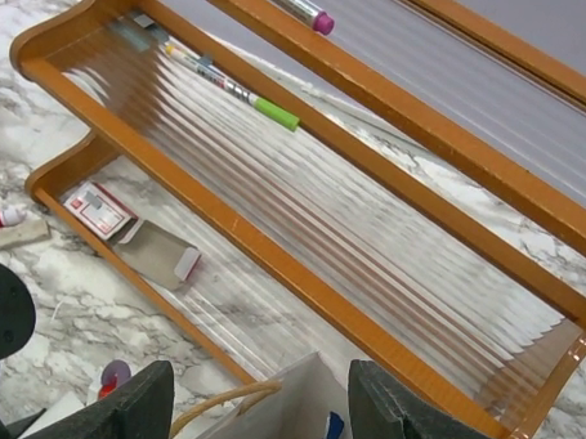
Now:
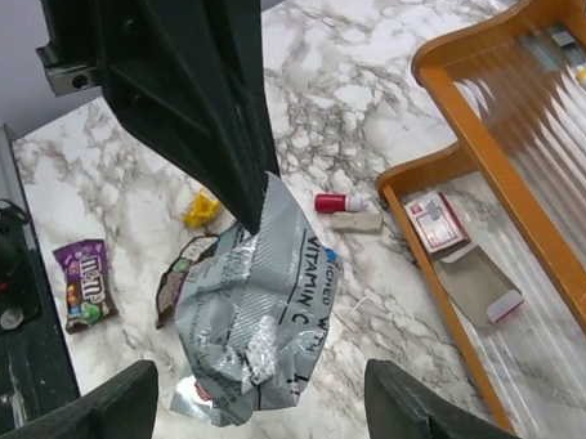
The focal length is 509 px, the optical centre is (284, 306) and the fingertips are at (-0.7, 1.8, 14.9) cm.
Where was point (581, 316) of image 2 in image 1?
[252, 253]
